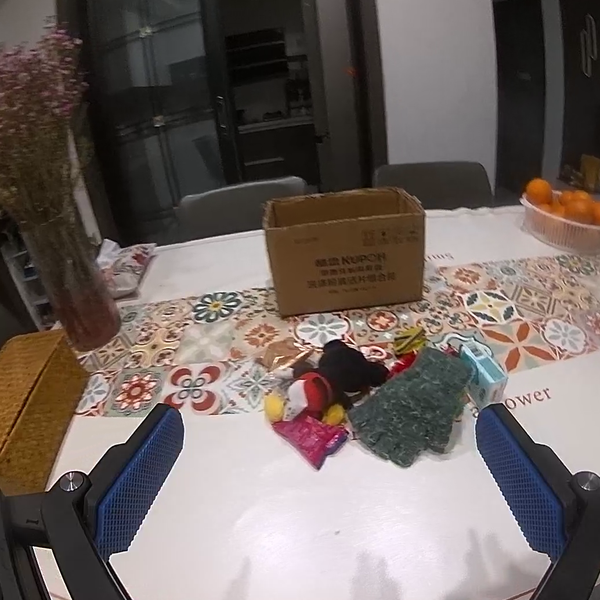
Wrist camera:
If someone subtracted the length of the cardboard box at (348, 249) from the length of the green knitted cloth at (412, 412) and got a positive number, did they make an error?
yes
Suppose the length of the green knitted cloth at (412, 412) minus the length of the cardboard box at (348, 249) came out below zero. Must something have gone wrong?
no
